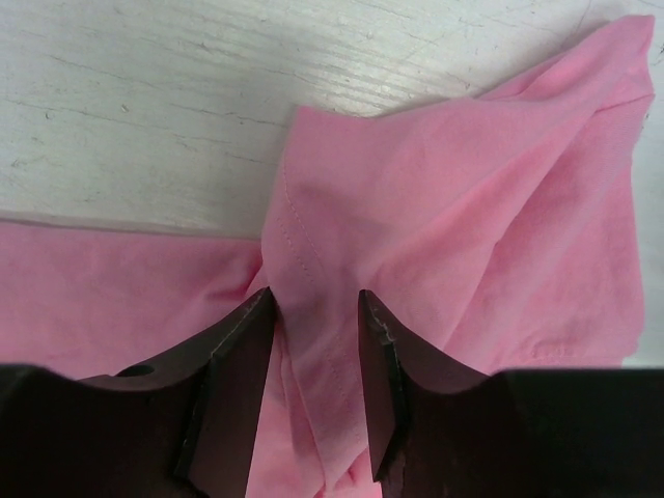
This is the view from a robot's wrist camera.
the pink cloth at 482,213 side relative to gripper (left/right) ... Right.
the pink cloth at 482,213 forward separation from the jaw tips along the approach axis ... 3.0 centimeters.
